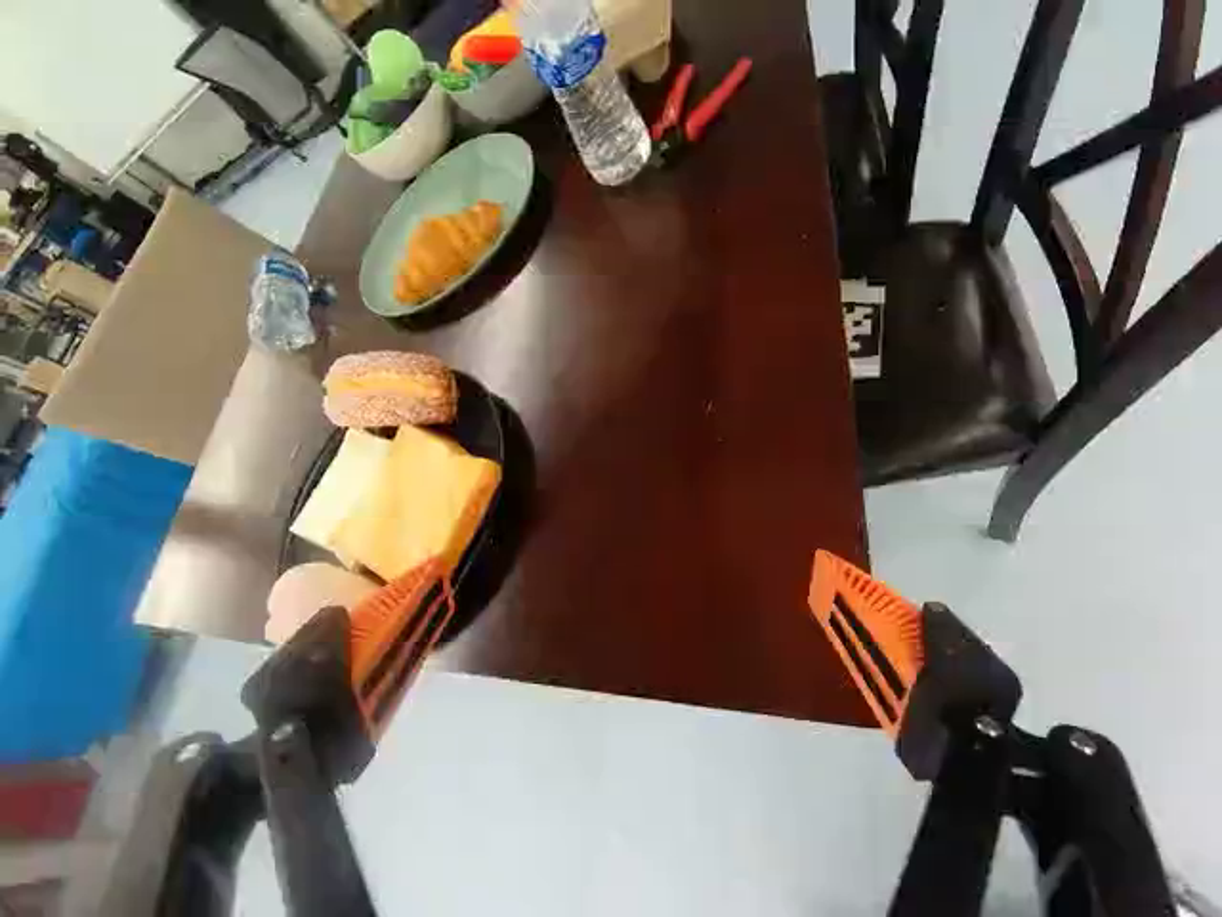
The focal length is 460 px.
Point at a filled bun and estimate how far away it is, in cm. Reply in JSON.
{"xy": [392, 392], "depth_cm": 35.9}
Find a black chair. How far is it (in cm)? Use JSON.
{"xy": [936, 352], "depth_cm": 54.6}
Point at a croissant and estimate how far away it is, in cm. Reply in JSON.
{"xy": [453, 251], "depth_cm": 46.1}
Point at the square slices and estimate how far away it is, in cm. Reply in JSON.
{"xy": [424, 501], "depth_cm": 32.7}
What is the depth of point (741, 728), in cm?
81.2
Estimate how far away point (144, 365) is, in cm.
64.5
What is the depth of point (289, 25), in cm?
289.9
